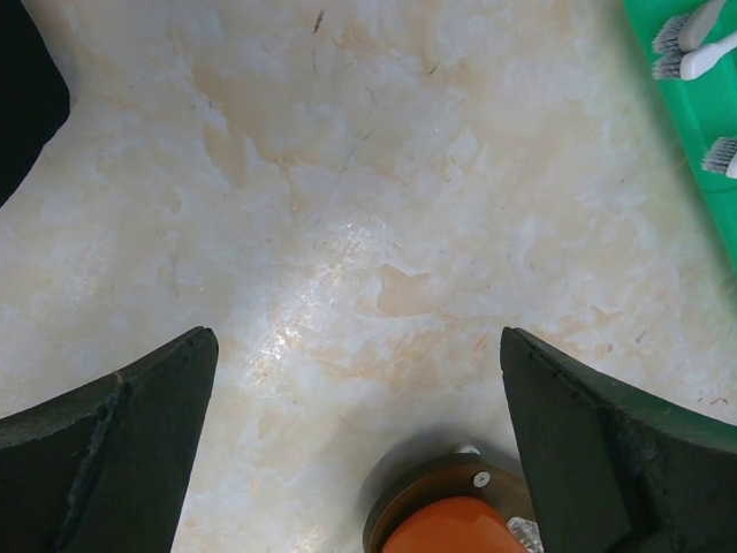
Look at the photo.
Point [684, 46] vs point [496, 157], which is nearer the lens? point [684, 46]
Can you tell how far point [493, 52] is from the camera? 23.3 cm
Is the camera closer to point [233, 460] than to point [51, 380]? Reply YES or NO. NO
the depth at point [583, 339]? 32.5 cm
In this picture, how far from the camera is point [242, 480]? 27.4 cm
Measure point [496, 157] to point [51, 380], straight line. 23.6 cm
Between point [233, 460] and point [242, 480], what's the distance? 1.6 cm
